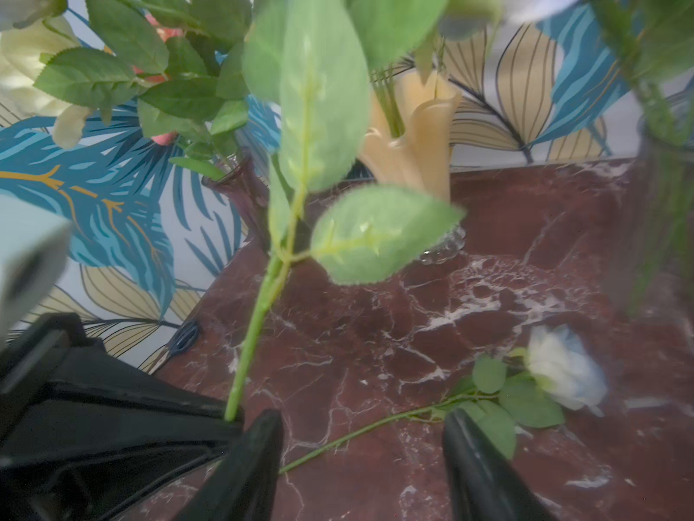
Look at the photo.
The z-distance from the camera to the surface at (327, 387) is 41.5 cm.
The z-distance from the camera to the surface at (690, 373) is 25.8 cm.
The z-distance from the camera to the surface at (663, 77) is 15.5 cm.
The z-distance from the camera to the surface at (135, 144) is 62.7 cm.
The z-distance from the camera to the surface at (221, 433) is 14.1 cm.
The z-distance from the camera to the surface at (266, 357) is 49.8 cm.
